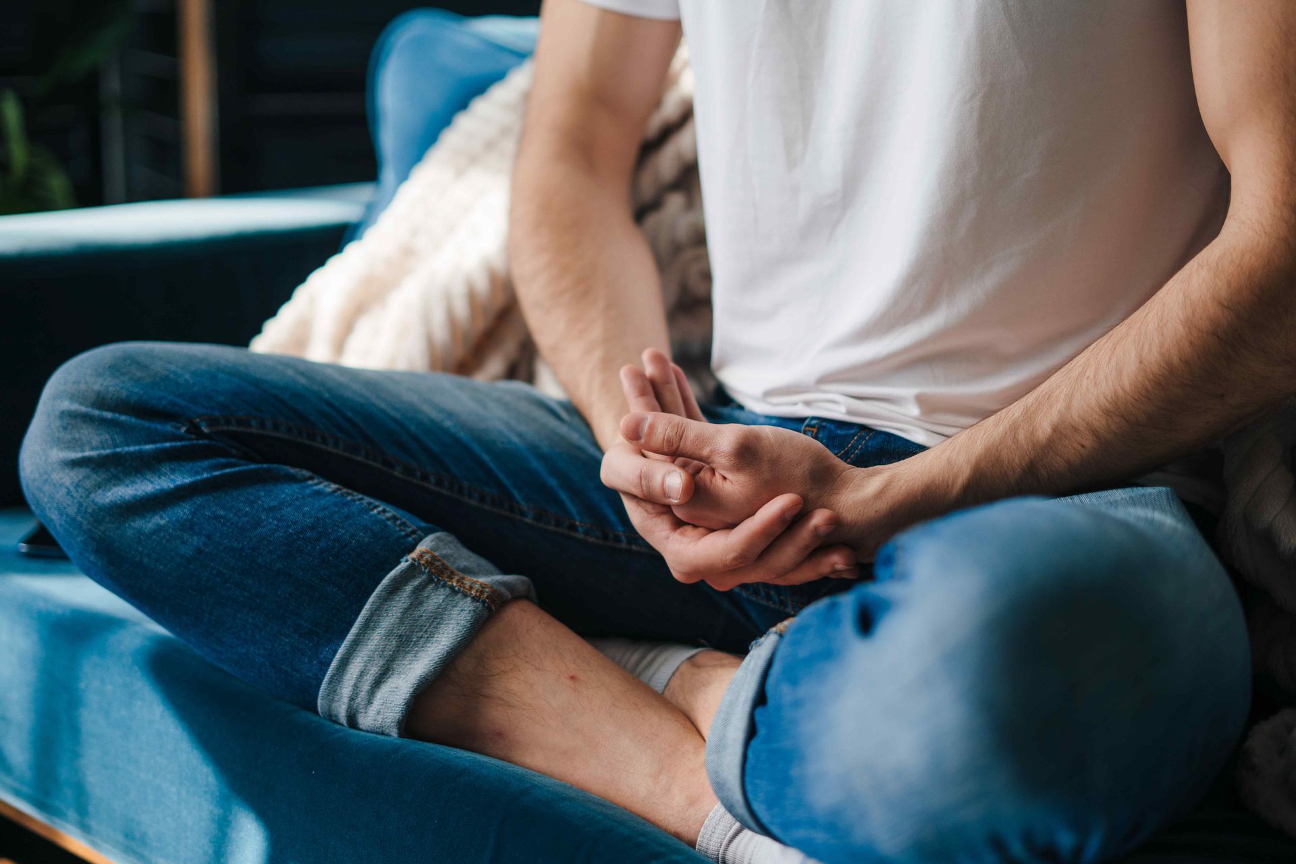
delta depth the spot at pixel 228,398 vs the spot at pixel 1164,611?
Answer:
333 mm
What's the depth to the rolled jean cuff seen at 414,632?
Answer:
1107 mm
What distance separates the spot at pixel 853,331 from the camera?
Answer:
1246 mm
